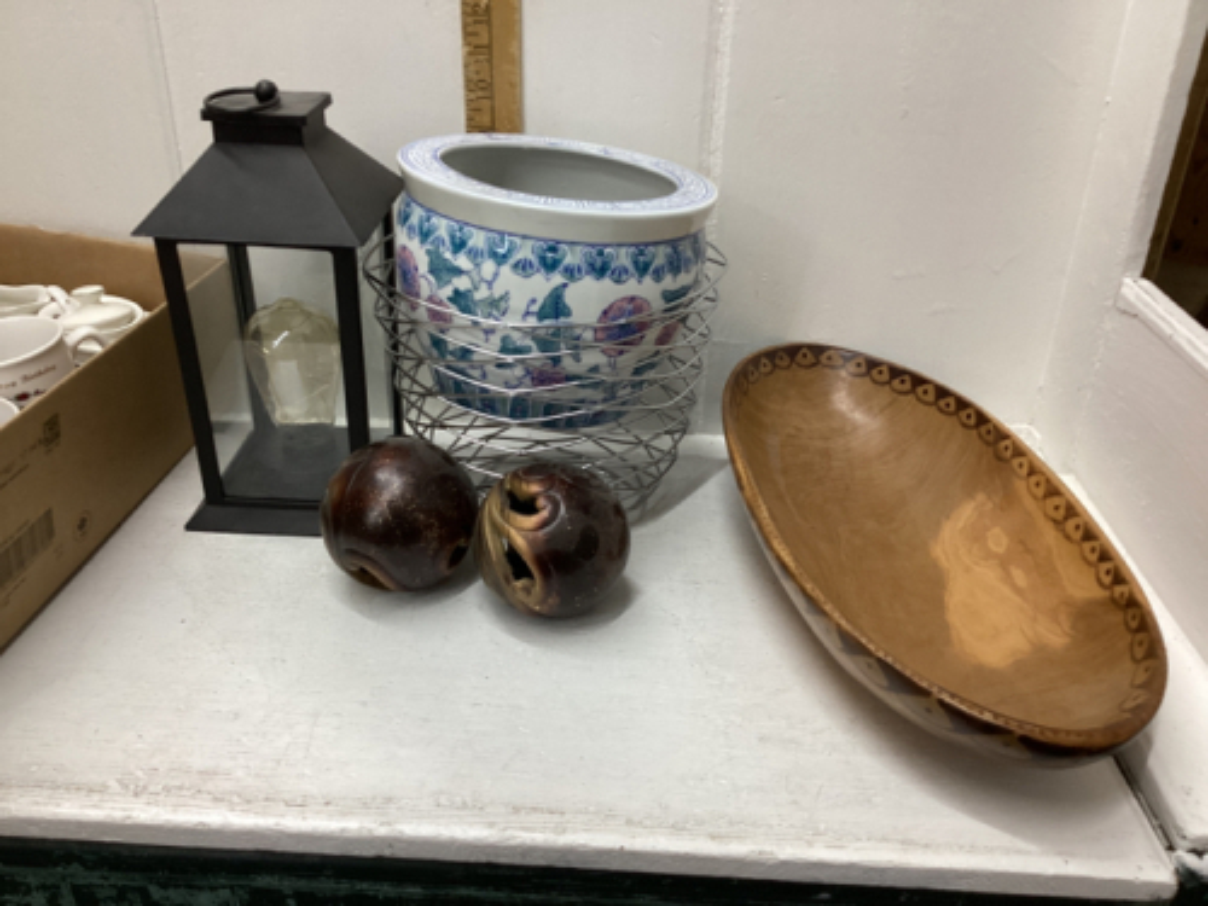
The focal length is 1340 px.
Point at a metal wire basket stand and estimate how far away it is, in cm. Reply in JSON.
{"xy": [552, 390], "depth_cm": 83.1}
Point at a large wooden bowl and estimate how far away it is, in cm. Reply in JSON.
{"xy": [941, 556], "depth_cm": 86.5}
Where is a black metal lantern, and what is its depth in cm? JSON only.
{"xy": [271, 305], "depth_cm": 87.2}
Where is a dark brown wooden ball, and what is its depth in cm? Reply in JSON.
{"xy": [552, 539], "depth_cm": 76.2}
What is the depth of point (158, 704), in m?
0.752
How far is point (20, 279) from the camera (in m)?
0.975
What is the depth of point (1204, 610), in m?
0.797
